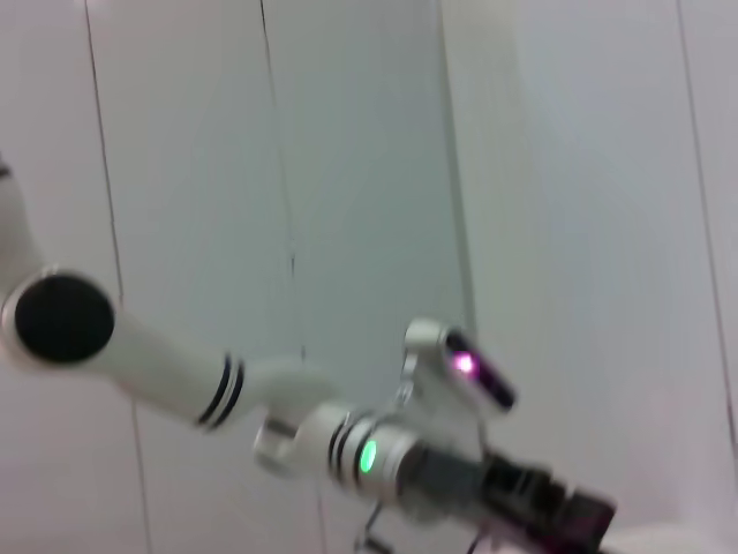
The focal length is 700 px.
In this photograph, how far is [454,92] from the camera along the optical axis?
1368 mm

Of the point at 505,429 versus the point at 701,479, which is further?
the point at 505,429

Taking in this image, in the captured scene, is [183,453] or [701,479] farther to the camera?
[183,453]

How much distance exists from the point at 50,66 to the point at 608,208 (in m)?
1.220

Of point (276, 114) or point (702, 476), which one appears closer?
point (702, 476)

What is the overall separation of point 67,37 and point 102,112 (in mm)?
170

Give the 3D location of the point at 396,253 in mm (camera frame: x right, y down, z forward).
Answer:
(42, -56, 1523)

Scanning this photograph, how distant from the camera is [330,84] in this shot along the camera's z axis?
1.490 metres

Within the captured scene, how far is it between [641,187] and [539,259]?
0.350m

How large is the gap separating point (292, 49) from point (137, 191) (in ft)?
1.470

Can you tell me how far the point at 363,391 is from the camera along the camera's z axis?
5.043ft

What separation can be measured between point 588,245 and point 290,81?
83.7cm

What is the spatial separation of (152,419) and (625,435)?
1.022 meters

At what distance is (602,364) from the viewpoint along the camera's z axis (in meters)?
0.931

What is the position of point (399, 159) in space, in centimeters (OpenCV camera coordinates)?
(4.9, -25.7, 150.3)

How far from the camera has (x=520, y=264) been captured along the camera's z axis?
1182mm

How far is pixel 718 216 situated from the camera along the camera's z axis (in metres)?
0.649

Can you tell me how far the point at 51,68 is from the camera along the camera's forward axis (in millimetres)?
1488

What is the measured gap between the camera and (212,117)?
4.916 ft

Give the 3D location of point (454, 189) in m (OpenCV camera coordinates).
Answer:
(0.169, -0.194, 1.513)

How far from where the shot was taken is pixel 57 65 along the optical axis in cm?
148.8
